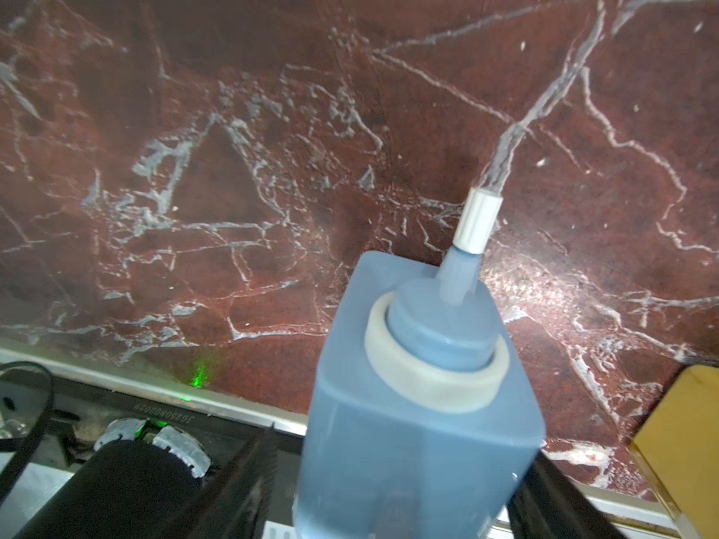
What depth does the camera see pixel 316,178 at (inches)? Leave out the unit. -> 4.8
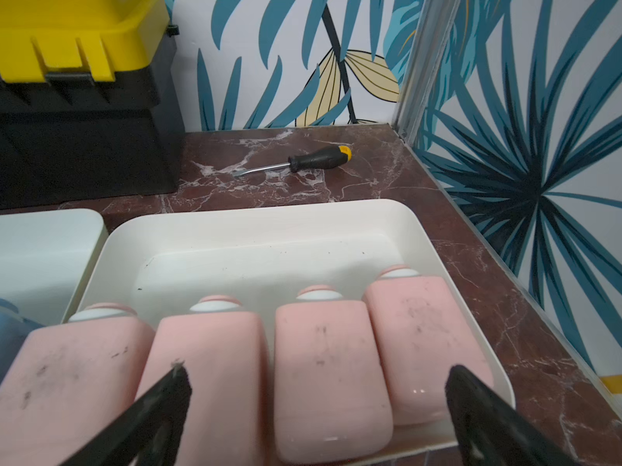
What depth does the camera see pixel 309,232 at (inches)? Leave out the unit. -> 10.8
